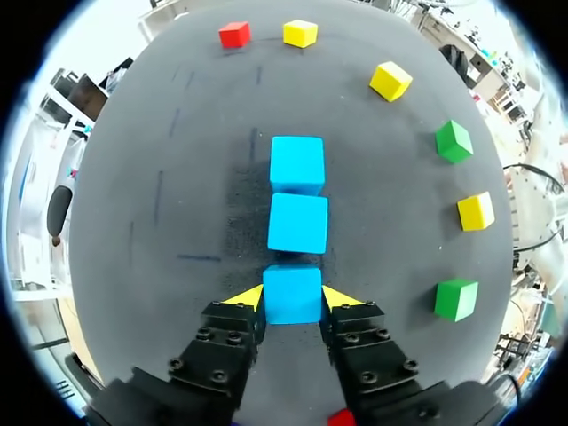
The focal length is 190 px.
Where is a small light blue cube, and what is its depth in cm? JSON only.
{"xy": [298, 216], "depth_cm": 9.6}
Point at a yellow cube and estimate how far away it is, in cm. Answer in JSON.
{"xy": [391, 80], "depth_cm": 12.2}
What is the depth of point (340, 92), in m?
0.145
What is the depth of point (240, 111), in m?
0.139
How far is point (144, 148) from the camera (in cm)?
13.2
